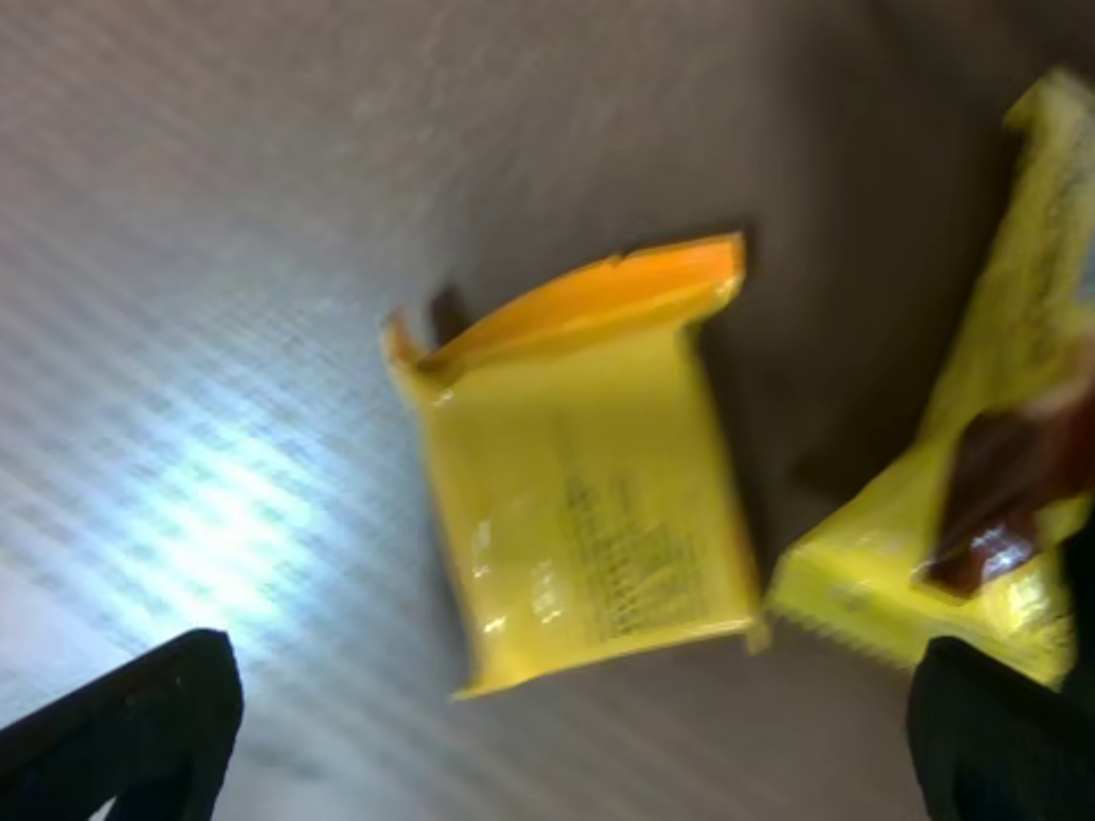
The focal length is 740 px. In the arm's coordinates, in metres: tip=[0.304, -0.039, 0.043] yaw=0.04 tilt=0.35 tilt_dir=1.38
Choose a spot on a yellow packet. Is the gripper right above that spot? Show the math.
Yellow packet: at (560, 397)
Where the gripper would land: (548, 590)
Gap right in the image ≈ 0.001 m
Gap up in the image ≈ 0.033 m
Image right, in the arm's axes = (cos(yaw), sin(yaw)) = (cos(0.04), sin(0.04)) = (0.999, 0.040)
Image up, in the arm's axes = (-sin(yaw), cos(yaw)) = (-0.040, 0.999)
Move = gap right × image right + gap up × image up = 0.001 × (0.999, 0.040) + 0.033 × (-0.040, 0.999) = (0.000, 0.033) m
Target = tip + move = (0.304, -0.039) + (0.000, 0.033) = (0.304, -0.006) m
Distance to move = √(0.000² + 0.033²) = 0.033 m
Lined up (within 0.02 m)? 0.033 ≥ 0.02, so no
